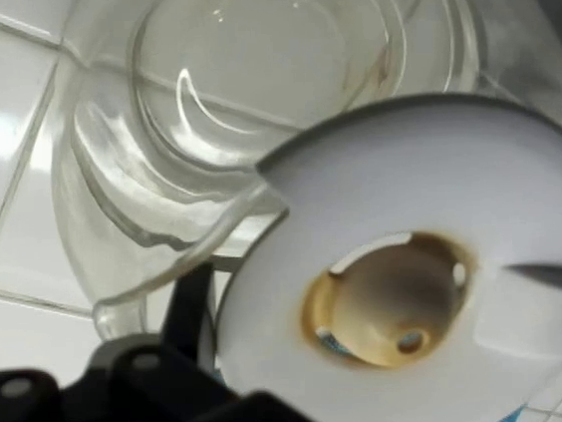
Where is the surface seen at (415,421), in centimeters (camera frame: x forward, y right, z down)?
(18.8, 3.4, 5.3)

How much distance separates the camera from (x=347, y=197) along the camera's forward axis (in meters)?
0.150

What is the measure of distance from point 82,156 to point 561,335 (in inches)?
7.02

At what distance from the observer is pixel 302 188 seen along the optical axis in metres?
0.148

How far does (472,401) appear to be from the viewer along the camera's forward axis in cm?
18.6

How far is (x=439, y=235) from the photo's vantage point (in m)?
0.159

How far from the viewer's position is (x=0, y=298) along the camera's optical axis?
0.309 m

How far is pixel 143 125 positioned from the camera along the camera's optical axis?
0.272 meters

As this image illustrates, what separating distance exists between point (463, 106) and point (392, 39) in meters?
0.132

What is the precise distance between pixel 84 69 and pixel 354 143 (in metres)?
0.147

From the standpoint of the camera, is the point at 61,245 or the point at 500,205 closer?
the point at 500,205

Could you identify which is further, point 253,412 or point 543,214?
point 543,214

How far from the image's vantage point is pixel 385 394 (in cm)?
18.1

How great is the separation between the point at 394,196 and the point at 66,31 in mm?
152

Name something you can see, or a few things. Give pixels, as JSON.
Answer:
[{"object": "glass carafe", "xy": [273, 33]}]

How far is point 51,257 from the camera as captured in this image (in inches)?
11.90

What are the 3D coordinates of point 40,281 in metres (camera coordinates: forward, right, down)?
(0.309, -0.101, 0.030)

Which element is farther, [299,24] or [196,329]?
[299,24]
